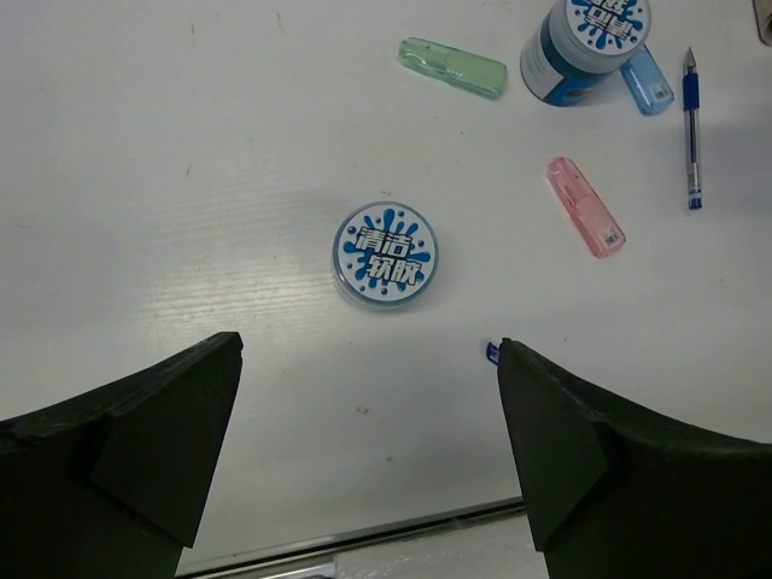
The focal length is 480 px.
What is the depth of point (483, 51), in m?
0.373
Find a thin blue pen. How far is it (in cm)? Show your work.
Location: (690, 65)
Endpoints: (690, 47), (694, 209)
Apparent size = √((694 − 690)² + (209 − 47)²) = 162 px
Actual size ≈ 13.7 cm
Distance from the camera = focal length × actual size / apparent size = 480 × 13.7 / 162 = 40.6 cm
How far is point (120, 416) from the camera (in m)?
0.083
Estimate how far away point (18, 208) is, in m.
0.322
